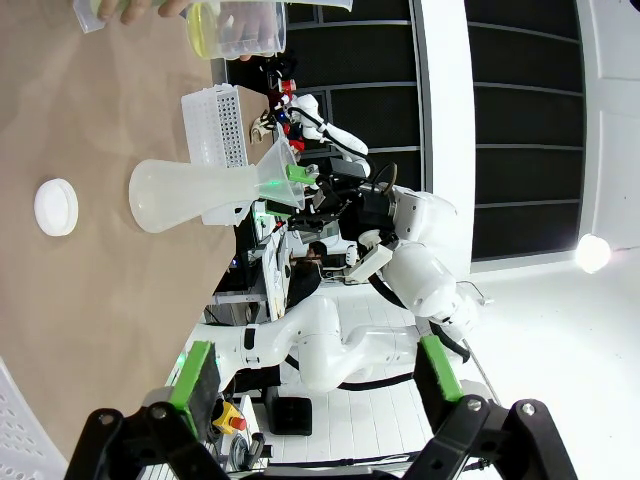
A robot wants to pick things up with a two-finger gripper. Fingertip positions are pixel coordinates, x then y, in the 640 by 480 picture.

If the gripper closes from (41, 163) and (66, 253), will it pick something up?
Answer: Yes

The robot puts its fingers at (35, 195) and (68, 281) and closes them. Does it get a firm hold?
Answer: No

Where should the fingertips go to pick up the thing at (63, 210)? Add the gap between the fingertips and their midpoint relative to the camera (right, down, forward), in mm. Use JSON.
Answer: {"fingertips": [[50, 169], [60, 247]], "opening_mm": 73, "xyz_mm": [-245, -35, 272]}

